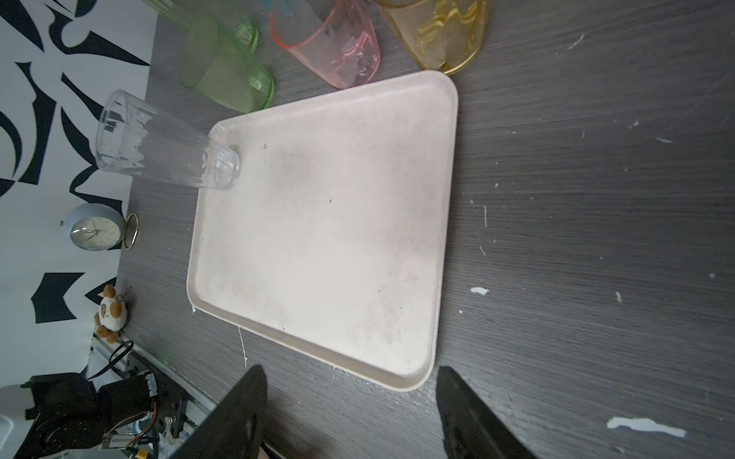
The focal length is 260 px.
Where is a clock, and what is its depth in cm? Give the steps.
Pixel: (94, 230)
Edge pixels: (96, 250), (103, 204)
Size in the image = √((103 − 96)² + (250 − 204)²) = 47 px
Actual size ≈ 9.0 cm
Distance from the camera = focal length × actual size / size in the image = 260 × 9.0 / 47 = 49.8 cm
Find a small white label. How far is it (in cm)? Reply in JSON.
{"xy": [117, 440], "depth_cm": 38.1}
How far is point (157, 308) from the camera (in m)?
0.467
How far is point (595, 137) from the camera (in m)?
0.181
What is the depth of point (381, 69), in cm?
27.5
